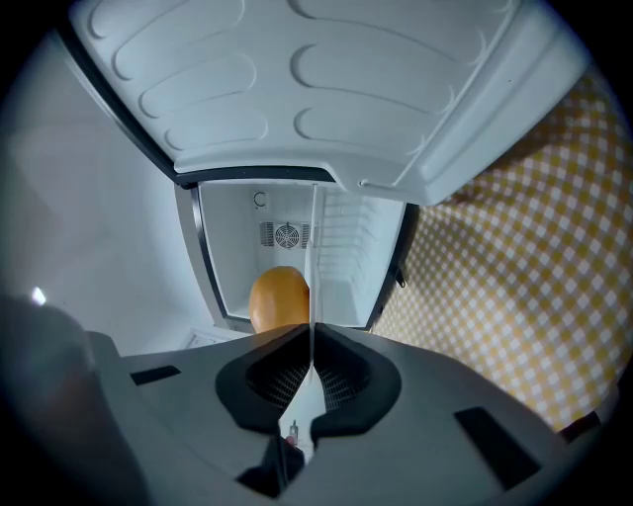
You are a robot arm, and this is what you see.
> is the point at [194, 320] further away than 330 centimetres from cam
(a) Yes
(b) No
b
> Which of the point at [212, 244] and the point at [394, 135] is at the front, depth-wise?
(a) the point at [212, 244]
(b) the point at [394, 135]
b
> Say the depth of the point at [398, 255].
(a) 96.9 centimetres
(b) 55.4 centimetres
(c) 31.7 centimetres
c
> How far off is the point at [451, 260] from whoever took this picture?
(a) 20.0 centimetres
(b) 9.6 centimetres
a
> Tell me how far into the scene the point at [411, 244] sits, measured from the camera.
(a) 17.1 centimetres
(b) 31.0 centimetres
b
